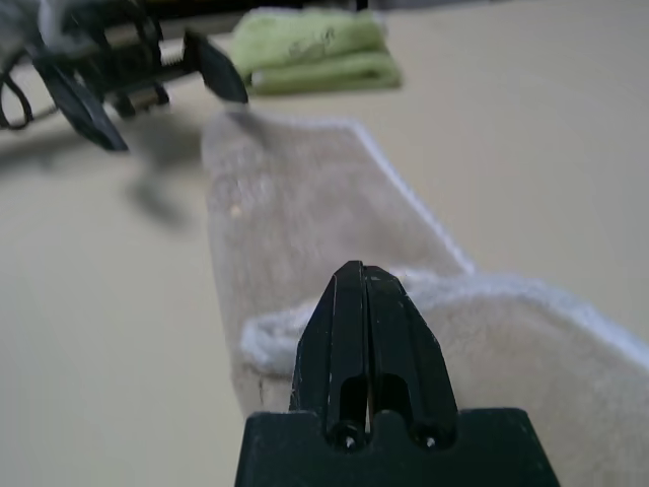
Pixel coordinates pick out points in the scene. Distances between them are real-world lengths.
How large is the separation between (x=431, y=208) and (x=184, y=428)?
190mm

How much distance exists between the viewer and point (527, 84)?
429 millimetres

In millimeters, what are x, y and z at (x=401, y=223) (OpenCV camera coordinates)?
(49, -13, 241)

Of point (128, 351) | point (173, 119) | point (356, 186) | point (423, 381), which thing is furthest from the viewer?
point (173, 119)

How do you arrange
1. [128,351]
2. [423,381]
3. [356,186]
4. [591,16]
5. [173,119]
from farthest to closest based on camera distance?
[591,16]
[173,119]
[356,186]
[128,351]
[423,381]

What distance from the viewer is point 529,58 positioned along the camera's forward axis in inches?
19.62

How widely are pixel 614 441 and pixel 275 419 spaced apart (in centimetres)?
15.1

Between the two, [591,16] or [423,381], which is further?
[591,16]

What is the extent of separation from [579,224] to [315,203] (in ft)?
0.54

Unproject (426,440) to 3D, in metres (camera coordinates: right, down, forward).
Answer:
(0.018, 0.032, 0.066)

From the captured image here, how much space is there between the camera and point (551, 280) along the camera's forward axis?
210 millimetres

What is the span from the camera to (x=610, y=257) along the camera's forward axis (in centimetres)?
22.3

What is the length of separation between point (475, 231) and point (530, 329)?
81 millimetres

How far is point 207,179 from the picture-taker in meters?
0.29

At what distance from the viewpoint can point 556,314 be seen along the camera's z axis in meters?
0.18

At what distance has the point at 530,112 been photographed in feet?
1.23

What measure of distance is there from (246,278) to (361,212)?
8.3 cm

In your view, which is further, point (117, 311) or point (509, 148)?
point (509, 148)

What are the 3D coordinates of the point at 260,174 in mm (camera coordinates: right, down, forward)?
(-40, -48, 271)

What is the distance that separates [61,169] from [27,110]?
0.10 meters

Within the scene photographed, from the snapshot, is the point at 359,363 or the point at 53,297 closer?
the point at 359,363

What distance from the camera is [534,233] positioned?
0.24m

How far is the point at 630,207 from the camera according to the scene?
10.16 inches
